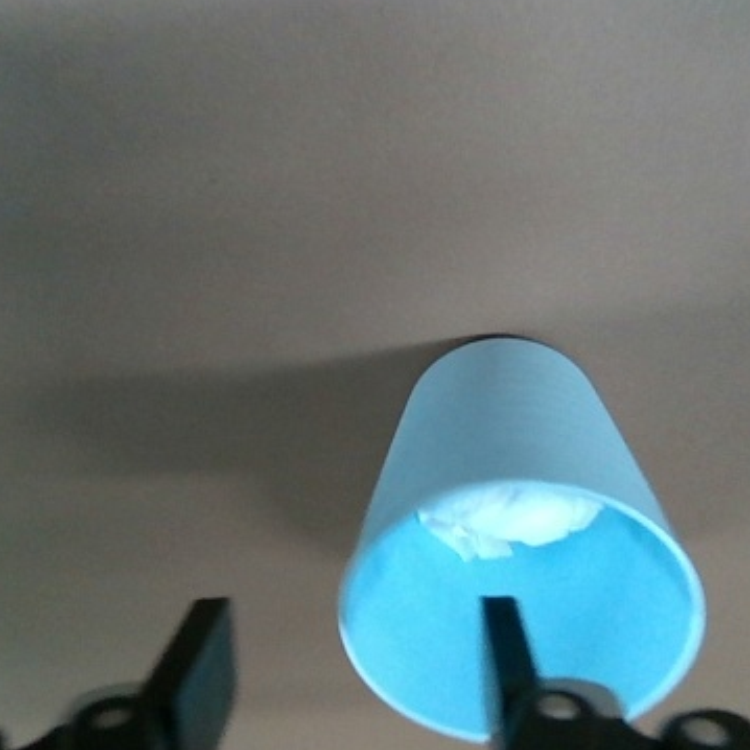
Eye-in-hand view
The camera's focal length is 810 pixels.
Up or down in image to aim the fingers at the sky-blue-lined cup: Up.
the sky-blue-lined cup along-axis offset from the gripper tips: 0.032 m.
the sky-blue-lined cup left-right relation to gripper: Right.
